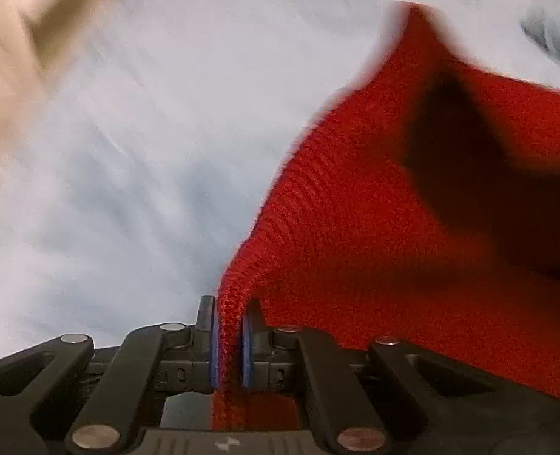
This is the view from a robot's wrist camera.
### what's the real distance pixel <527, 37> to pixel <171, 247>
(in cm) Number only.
78.7

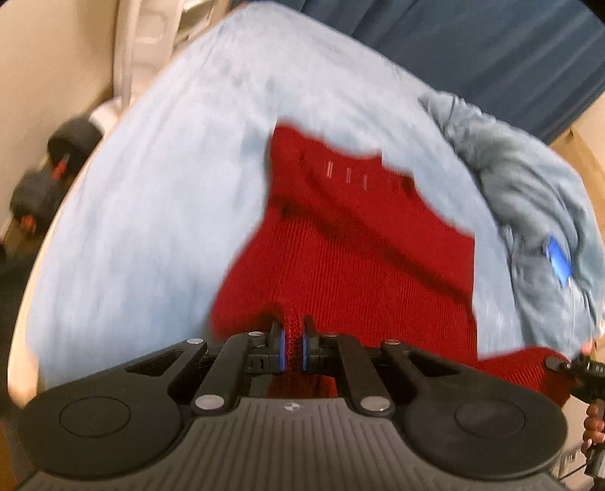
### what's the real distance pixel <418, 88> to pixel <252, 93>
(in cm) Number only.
101.0

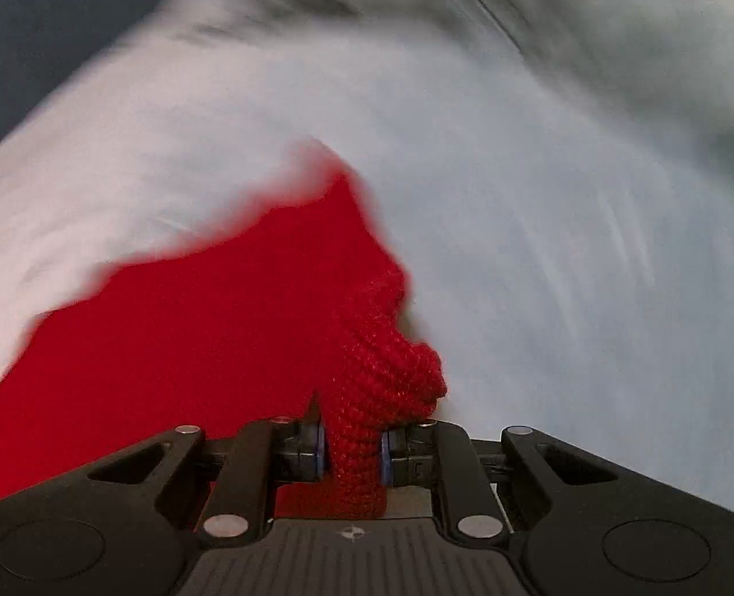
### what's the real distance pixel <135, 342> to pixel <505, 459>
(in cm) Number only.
27.2

